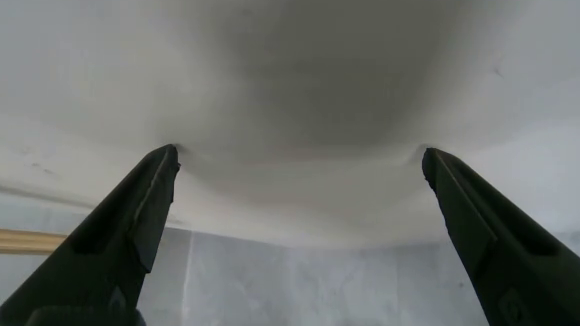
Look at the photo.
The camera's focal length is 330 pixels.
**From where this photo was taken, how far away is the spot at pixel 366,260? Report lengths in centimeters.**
68.3 cm

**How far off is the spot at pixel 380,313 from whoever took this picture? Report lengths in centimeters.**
64.5 cm

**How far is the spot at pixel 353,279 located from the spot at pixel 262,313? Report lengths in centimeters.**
23.9 cm

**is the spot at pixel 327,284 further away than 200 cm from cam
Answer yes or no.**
no

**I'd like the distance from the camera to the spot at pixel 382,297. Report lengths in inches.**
25.6 in

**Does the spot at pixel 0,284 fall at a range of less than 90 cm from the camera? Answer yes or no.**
yes

